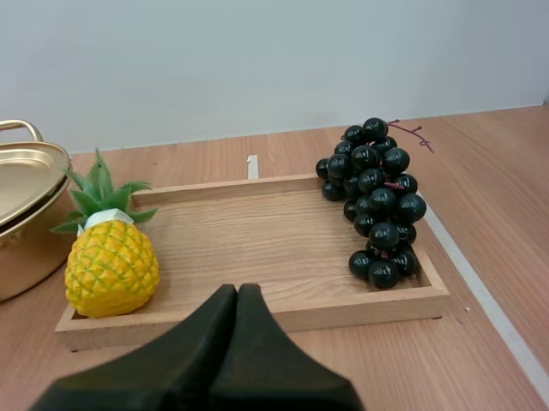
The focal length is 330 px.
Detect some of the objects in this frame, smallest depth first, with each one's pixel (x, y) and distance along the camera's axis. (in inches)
yellow toy pineapple: [112, 268], 8.2 in
gold metal pot: [34, 197], 9.8 in
black grape bunch: [367, 168], 10.5 in
wooden tray: [280, 235], 11.5 in

